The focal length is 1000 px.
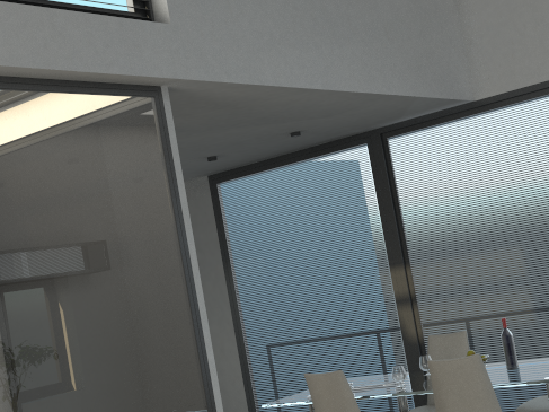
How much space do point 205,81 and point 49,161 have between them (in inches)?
43.9

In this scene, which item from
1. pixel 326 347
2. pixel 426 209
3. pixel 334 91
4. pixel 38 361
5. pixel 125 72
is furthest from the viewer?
pixel 326 347

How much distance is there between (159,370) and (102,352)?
0.37 m

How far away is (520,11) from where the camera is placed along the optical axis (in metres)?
7.66

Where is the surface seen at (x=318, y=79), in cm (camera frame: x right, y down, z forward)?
(28, -80, 635)

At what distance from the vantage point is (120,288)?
5000 millimetres

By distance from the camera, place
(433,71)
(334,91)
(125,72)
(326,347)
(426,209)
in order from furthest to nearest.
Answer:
(326,347)
(426,209)
(433,71)
(334,91)
(125,72)

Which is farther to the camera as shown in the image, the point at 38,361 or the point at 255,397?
the point at 255,397

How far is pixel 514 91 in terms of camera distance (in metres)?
7.72

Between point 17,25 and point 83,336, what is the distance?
147 cm

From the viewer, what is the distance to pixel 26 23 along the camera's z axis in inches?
184

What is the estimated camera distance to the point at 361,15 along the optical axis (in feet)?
22.6

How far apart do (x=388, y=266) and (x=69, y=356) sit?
433 centimetres

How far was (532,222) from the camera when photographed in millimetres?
7708

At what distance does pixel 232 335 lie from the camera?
974 centimetres

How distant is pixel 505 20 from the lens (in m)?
7.74

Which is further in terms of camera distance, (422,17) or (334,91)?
(422,17)

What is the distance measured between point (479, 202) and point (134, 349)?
388 centimetres

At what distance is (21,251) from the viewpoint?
461cm

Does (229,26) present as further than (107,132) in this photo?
Yes

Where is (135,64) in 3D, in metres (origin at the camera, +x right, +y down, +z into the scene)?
(-0.70, -0.72, 5.15)

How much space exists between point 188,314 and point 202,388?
398 millimetres

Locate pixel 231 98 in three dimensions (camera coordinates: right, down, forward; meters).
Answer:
(-0.26, -0.65, 6.16)
